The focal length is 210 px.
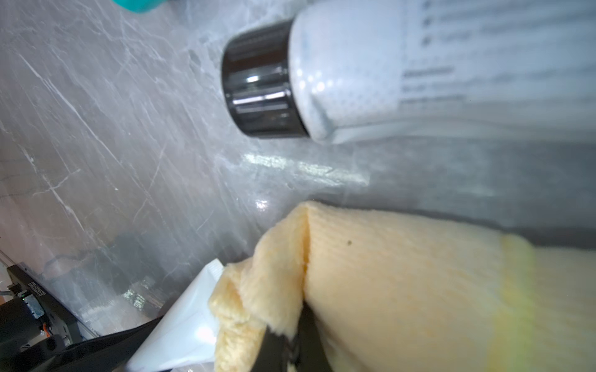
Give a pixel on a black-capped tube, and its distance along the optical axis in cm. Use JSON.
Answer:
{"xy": [354, 73], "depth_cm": 4.0}

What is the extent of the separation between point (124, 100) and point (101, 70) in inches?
0.88

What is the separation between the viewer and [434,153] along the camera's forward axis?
2.45 inches

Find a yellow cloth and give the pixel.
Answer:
(403, 290)

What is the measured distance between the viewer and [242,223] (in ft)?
0.336

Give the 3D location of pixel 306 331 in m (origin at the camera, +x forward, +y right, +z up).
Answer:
(0.069, 0.005, -0.046)

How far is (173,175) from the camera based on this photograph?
11.6 cm

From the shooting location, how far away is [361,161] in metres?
0.072

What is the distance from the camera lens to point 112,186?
5.79 inches

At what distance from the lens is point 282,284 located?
0.235 ft

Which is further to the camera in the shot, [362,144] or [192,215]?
[192,215]

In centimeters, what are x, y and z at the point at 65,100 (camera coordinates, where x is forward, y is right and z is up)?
(14.4, -15.7, 5.3)

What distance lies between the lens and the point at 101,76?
4.74 inches

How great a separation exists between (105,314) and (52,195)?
126 millimetres

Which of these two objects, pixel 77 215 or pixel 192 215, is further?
pixel 77 215

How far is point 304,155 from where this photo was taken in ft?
0.261

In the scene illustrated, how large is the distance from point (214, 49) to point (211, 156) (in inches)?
1.66

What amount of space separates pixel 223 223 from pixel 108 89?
0.329 ft

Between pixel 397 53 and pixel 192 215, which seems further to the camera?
pixel 192 215
